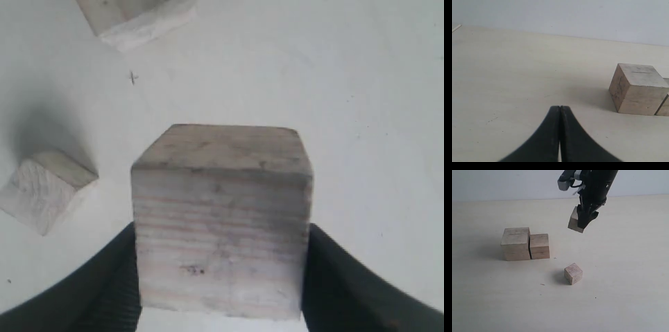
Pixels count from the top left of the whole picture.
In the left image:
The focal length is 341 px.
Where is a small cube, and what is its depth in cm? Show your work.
Pixel: (45, 190)
Endpoints: (15, 218), (70, 156)
Size in the image = √((70 − 15)² + (218 − 156)²) = 83 px
Actual size ≈ 5.7 cm
Distance = focal length × actual size ÷ size in the image = 341 × 5.7 ÷ 83 = 23.4 cm
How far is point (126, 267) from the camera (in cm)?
9.2
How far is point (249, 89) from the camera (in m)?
0.248
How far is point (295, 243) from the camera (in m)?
0.092
